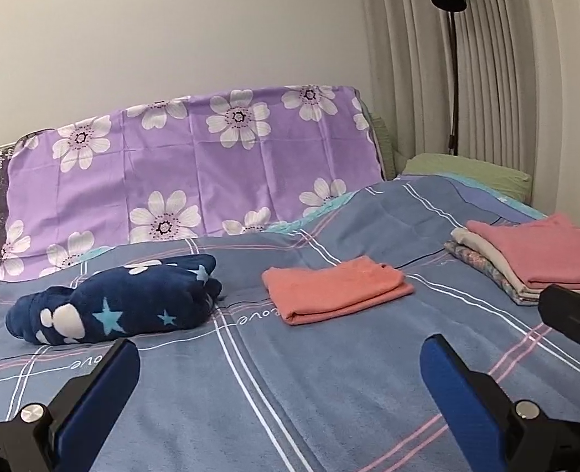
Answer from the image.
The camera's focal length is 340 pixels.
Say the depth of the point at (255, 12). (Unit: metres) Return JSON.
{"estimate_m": 1.251}
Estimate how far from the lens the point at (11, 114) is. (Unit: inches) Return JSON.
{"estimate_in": 36.0}
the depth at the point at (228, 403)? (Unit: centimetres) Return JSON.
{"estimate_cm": 32.3}
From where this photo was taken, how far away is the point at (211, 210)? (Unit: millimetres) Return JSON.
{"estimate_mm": 1117}
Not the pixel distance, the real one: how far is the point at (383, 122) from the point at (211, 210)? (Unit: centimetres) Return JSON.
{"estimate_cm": 93.3}
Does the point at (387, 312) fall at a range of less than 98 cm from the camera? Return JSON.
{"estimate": true}
